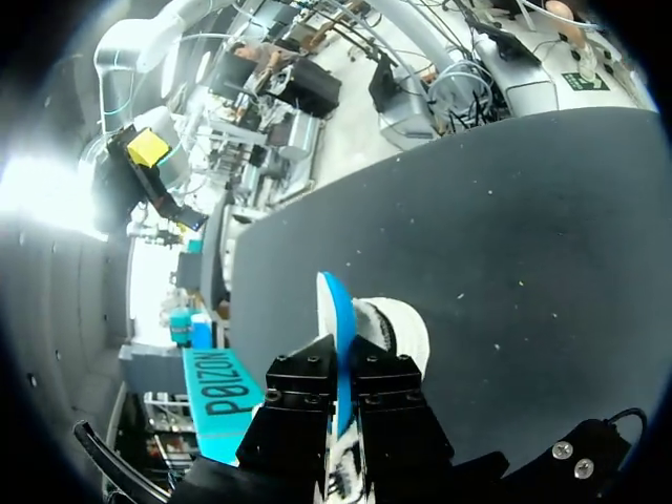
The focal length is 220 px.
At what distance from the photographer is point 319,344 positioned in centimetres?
10.4

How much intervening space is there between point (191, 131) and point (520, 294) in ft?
6.543

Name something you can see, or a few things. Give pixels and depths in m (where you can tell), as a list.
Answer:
- shoe [396,329]: 0.137 m
- insole [333,305]

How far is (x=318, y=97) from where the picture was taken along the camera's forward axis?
159.8 cm

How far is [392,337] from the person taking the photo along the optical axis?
0.428ft

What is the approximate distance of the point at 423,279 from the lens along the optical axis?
0.534ft

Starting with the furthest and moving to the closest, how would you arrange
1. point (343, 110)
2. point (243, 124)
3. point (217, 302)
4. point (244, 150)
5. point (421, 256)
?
1. point (244, 150)
2. point (243, 124)
3. point (343, 110)
4. point (217, 302)
5. point (421, 256)

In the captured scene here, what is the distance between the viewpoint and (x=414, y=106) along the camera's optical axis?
2.296 ft

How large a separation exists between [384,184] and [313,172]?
178.8cm

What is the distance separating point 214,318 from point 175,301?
16.452 feet

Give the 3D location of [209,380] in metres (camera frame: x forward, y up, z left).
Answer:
(0.356, -0.256, 0.290)

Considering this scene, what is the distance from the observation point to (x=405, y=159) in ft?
0.619

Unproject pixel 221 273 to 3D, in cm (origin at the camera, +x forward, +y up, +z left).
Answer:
(109.4, -7.2, 69.3)

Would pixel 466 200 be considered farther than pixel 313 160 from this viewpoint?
No

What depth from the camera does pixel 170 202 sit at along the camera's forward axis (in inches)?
7.83

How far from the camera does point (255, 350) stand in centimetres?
41.2

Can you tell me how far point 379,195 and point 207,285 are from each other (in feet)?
4.481

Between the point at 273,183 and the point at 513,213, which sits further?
the point at 273,183
